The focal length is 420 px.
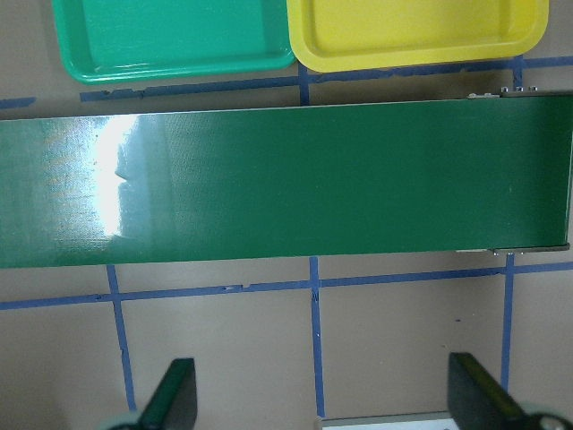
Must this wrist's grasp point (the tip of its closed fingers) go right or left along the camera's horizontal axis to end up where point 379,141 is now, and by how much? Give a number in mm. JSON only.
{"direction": "right", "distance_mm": 76}

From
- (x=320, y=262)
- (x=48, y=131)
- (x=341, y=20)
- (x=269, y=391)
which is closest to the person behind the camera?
(x=48, y=131)

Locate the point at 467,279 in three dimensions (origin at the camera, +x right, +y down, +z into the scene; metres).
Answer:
(0.220, 0.079, 0.510)

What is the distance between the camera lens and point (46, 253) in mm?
428

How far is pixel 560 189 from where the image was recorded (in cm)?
41.3

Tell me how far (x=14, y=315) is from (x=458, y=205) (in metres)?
0.541

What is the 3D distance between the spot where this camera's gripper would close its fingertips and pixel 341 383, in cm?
41.8

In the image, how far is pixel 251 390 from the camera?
54.3cm

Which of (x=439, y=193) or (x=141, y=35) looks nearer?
(x=439, y=193)

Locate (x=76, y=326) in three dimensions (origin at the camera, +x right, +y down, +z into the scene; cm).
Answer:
(-26.7, 14.0, 52.3)

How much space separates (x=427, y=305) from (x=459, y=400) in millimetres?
403

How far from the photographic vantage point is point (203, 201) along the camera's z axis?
0.417 meters

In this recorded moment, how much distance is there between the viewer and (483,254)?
0.503 m

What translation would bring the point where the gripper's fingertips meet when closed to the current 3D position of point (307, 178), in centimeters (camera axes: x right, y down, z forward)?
(0.7, -9.4, 25.1)

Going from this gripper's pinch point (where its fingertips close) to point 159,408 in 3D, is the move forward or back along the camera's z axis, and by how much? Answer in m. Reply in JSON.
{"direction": "back", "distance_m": 0.047}

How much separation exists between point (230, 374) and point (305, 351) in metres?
0.102

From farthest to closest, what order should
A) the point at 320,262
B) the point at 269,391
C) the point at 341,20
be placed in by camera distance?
the point at 269,391 > the point at 320,262 > the point at 341,20

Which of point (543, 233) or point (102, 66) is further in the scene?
point (102, 66)

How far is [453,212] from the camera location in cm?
41.8

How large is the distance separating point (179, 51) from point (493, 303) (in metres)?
0.475

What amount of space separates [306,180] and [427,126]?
0.127 m

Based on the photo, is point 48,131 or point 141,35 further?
point 141,35

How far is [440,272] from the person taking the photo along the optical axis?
50.8cm

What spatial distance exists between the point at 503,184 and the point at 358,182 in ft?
0.471

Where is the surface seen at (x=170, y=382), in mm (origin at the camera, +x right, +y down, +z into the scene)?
(-36, 51, 127)

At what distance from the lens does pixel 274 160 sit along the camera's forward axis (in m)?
0.408

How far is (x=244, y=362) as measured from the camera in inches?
21.04
